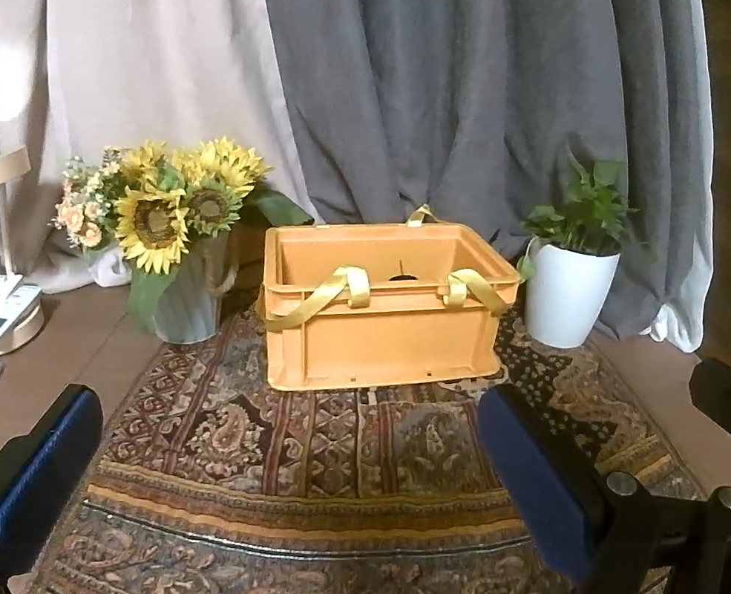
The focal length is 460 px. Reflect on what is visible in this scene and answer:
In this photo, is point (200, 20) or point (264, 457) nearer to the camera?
point (264, 457)

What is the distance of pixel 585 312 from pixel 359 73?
0.467m

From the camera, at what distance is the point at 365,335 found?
52.0cm

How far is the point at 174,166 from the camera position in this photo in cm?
48.3

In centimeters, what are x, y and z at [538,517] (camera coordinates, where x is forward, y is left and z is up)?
(8.2, -3.7, -4.6)

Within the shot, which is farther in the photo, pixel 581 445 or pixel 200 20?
pixel 200 20

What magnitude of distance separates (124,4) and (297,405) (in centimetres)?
60.8

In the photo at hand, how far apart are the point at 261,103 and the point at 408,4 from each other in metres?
0.266

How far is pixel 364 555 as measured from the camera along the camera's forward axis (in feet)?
1.142

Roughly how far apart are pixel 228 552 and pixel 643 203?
2.259 ft

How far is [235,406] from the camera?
0.503 m

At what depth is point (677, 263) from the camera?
60.2cm

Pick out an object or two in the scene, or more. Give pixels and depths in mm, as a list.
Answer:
- orange crate (381, 307): 495 mm

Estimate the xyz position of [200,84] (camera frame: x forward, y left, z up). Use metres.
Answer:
(0.587, 0.236, 0.313)

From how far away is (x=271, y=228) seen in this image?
61.7 centimetres

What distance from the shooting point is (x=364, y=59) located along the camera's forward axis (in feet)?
1.860

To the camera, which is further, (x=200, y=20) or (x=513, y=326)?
(x=513, y=326)

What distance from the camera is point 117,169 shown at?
463 millimetres
